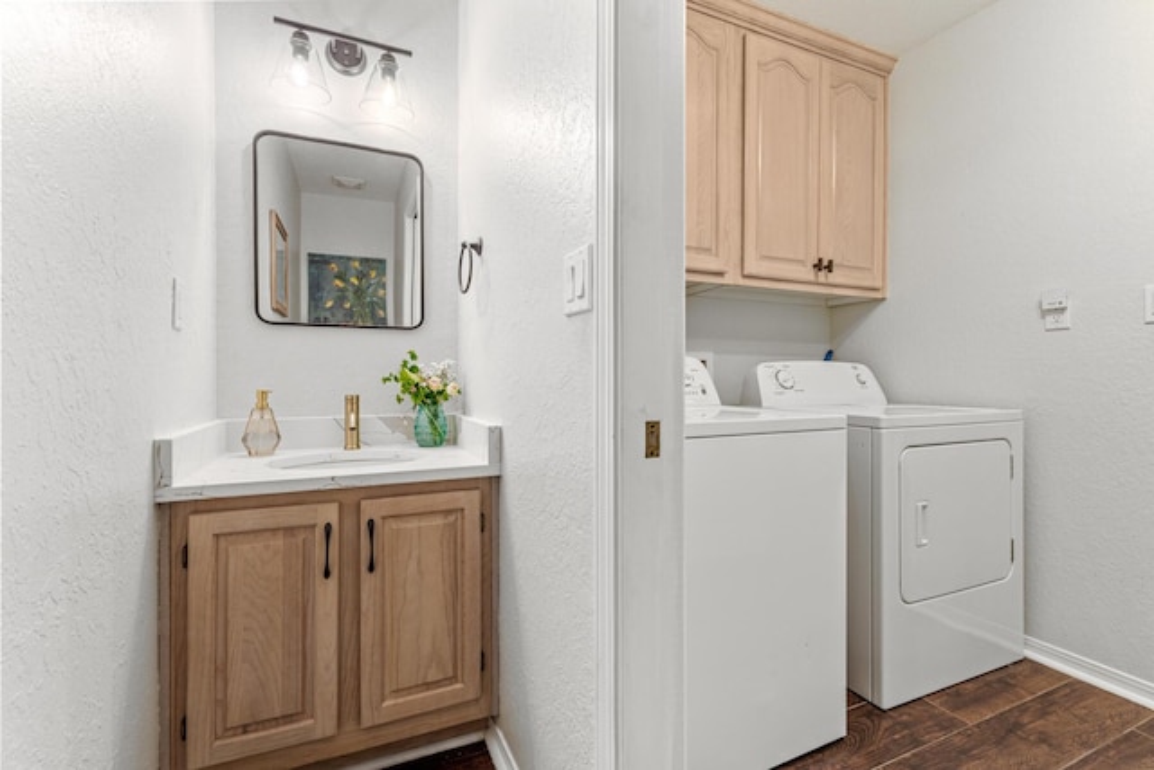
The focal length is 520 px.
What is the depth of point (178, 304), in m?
1.291
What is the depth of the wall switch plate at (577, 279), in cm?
100.0
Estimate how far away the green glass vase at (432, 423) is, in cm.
186.6
